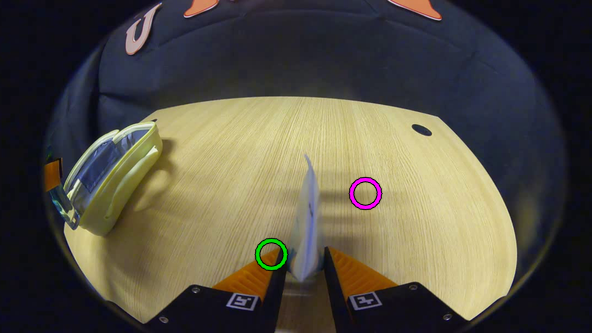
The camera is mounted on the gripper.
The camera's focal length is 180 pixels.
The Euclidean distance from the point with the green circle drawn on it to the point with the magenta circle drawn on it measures 14 cm.
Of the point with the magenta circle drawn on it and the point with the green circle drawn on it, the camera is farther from the point with the magenta circle drawn on it.
